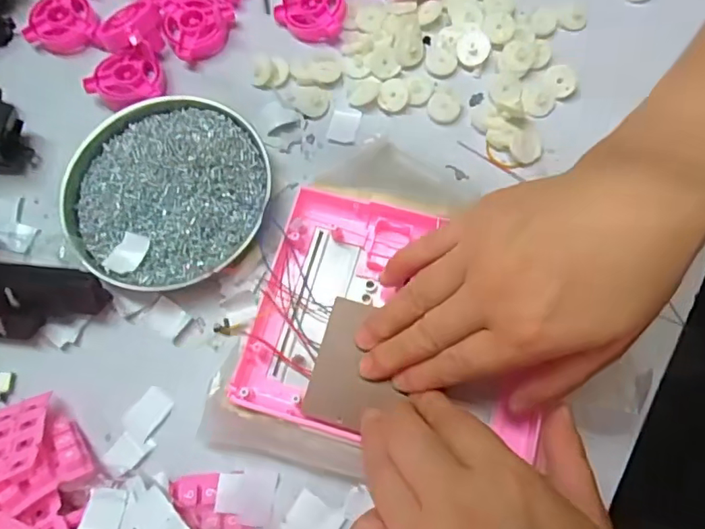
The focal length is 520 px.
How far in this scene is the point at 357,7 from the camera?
1.330 ft

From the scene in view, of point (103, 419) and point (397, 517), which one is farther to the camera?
point (103, 419)

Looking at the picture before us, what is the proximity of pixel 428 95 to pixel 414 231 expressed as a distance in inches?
4.87

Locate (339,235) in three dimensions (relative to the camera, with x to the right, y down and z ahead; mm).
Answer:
(-8, -18, 320)

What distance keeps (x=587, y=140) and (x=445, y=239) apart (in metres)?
0.176

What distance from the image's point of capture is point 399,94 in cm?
37.5

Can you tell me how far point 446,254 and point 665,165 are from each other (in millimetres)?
98

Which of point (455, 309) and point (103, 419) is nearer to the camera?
point (455, 309)

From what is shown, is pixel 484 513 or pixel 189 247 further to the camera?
pixel 189 247

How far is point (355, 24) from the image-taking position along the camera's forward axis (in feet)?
1.315

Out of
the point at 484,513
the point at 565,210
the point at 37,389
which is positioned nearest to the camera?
the point at 484,513

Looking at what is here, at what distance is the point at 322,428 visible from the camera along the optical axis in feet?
0.912

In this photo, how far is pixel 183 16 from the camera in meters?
0.398

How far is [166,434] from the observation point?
31.6 centimetres

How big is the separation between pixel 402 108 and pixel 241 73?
0.410 feet

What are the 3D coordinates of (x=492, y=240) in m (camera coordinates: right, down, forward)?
(0.061, -0.010, 0.229)

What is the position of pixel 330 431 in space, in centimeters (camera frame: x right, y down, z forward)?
(-1.1, 8.8, 27.7)

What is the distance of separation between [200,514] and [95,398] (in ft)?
0.333

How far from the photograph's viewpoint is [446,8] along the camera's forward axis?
401mm

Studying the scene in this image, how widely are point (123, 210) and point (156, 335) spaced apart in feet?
0.290

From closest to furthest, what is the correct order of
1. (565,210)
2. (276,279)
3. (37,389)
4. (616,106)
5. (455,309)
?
(565,210)
(455,309)
(276,279)
(37,389)
(616,106)

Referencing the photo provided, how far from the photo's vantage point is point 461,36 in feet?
1.256

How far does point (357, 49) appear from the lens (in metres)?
0.388
